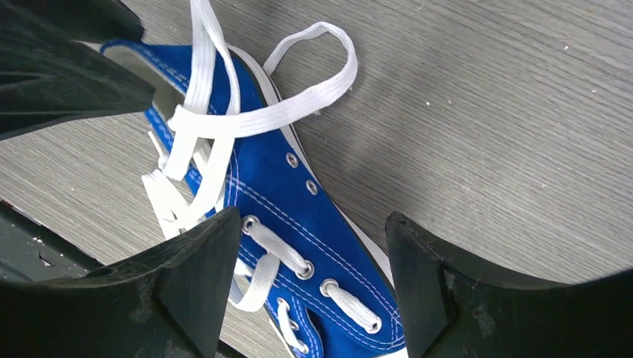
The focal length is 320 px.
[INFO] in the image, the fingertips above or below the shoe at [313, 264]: Above.
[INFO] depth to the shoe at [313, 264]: 6 in.
